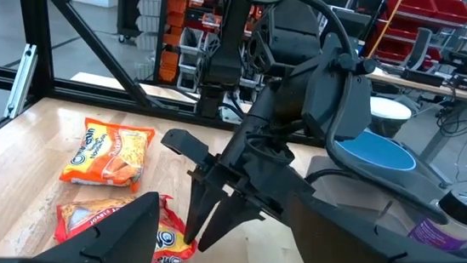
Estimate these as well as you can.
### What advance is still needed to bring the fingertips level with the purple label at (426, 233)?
approx. 19.1 centimeters

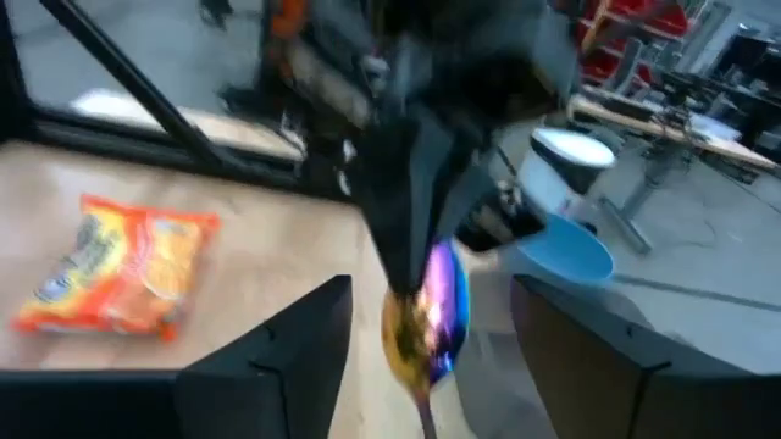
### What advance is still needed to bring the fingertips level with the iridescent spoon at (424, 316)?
approx. 3.4 centimeters

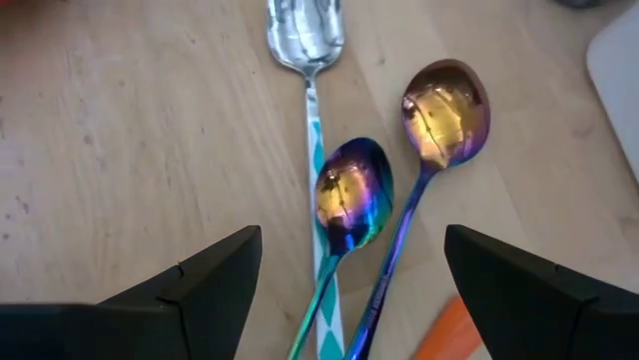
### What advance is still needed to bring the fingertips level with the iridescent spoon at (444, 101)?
approx. 5.3 centimeters

